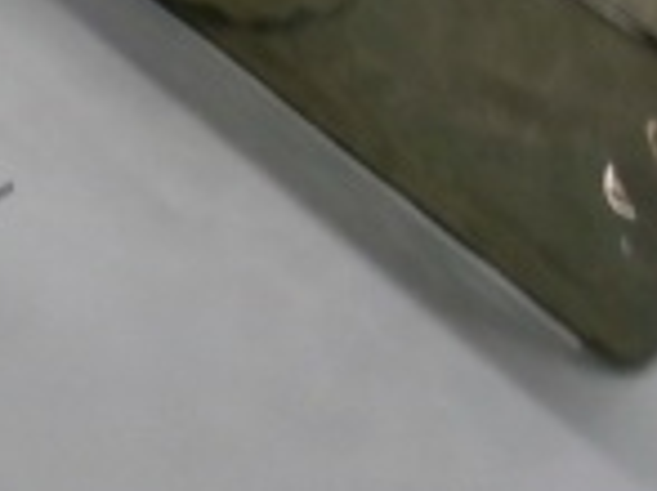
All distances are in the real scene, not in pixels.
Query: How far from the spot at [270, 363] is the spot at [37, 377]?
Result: Approximately 5.2 centimeters.
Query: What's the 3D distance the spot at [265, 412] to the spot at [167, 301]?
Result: Approximately 3.4 centimeters.
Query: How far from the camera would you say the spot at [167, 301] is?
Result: Approximately 22.2 centimeters.
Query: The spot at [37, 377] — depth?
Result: Approximately 20.4 centimeters.
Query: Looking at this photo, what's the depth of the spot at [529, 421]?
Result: Approximately 22.8 centimeters.
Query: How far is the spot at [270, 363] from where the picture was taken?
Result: Approximately 22.0 centimeters.
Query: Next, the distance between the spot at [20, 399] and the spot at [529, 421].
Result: Approximately 11.2 centimeters.
